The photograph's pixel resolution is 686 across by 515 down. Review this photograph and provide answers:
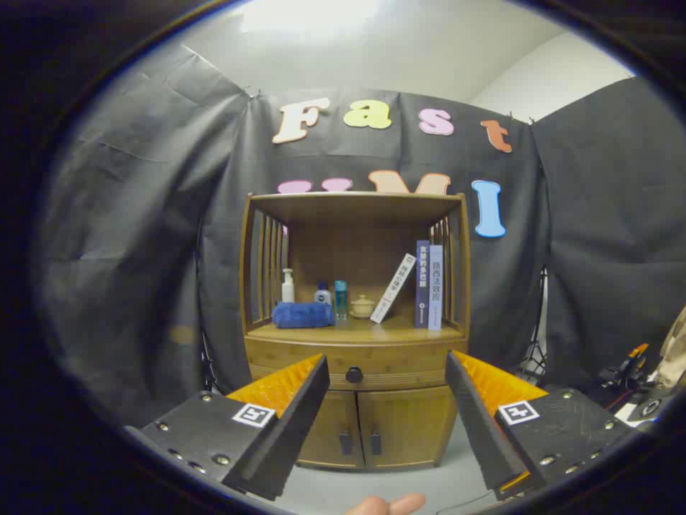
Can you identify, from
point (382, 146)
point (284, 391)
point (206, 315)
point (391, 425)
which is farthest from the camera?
point (382, 146)

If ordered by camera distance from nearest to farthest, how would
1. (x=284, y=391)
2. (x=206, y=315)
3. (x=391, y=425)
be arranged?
(x=284, y=391), (x=391, y=425), (x=206, y=315)

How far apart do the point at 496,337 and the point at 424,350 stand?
2.316 ft

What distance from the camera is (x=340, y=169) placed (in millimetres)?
971

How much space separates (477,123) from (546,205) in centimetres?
66.5

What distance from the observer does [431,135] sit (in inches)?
37.81

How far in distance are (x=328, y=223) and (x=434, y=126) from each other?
2.676 feet

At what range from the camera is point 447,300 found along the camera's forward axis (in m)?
0.607

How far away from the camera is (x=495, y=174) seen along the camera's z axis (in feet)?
3.043

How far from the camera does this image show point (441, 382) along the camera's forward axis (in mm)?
454

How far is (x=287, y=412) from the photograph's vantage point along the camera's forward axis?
0.248ft

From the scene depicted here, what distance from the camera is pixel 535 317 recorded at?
88.5 cm

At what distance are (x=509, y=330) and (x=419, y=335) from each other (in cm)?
74.0

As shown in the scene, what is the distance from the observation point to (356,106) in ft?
3.249

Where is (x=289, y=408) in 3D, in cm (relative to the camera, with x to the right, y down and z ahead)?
(-2.7, 7.2, 7.9)

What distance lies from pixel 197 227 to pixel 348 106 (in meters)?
0.986

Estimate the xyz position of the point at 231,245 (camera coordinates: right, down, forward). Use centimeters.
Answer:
(-47.5, -6.0, 90.8)

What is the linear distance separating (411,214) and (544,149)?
1.140 m

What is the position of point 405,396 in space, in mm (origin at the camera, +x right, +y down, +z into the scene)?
(134, 391, 464)

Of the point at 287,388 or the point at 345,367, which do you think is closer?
the point at 287,388

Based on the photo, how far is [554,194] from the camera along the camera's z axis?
83.7 cm

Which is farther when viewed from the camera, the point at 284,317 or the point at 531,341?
the point at 531,341

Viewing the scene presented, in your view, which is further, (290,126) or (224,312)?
(290,126)
